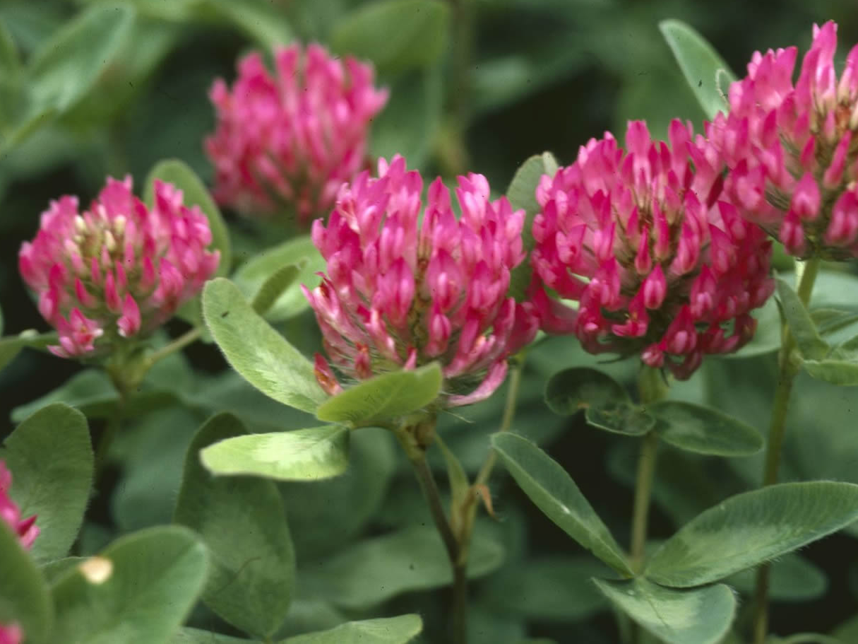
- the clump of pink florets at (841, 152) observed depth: 19.7 centimeters
